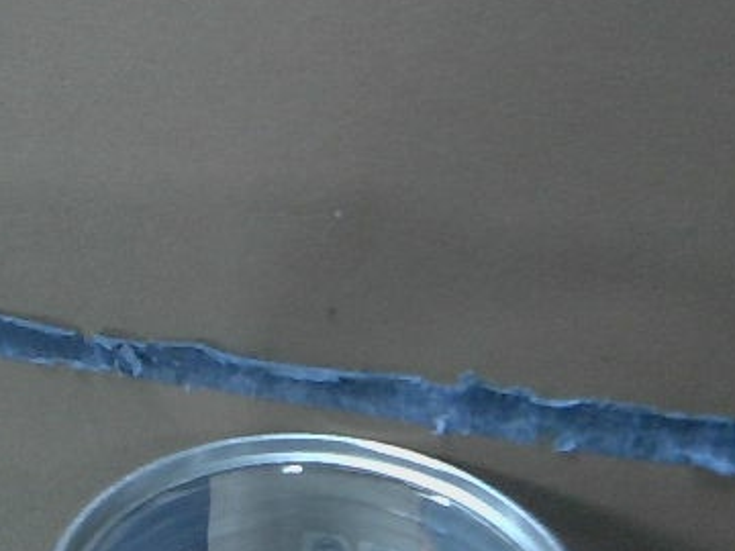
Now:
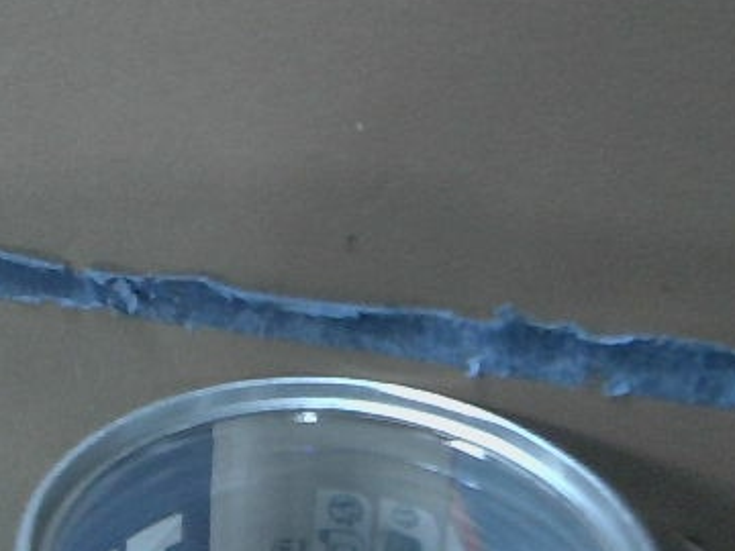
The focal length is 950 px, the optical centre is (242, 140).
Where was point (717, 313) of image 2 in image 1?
[651, 380]
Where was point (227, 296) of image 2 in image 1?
[222, 361]
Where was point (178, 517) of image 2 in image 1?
out of view
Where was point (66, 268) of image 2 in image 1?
[77, 334]
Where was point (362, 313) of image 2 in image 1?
[341, 377]
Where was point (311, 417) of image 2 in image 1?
[297, 469]
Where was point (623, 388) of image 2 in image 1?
[571, 445]
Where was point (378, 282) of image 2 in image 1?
[356, 350]
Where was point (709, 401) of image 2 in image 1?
[645, 456]
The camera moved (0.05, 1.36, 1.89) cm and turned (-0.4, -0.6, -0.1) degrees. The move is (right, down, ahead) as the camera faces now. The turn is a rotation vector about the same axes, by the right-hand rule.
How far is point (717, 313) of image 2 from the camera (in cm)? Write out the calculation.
Match in image 1: (651, 380)
Lens distortion: small
With the camera's turn undone = (651, 380) rotated by (0.4, 0.6, 0.1) degrees = (662, 375)
Shift in y = 375 - 313 = 62 px
Pixels from centre = 375 - 140 = 235 px
Depth = (focal length * move down - pixels from centre * move ahead) / shift = (950 * 1.36 - 235 * 1.89) / 62 = (1292 - 444.15) / 62 = 847.85 / 62 = 13.7 cm
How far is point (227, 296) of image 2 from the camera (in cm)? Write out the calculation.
Match in image 1: (222, 361)
Lens distortion: small
With the camera's turn undone = (222, 361) rotated by (0.4, 0.6, 0.1) degrees = (232, 354)
Shift in y = 354 - 296 = 58 px
Pixels from centre = 354 - 140 = 214 px
Depth = (focal length * move down - pixels from centre * move ahead) / shift = (950 * 1.36 - 214 * 1.89) / 58 = (1292 - 404.46) / 58 = 887.54 / 58 = 15.3 cm
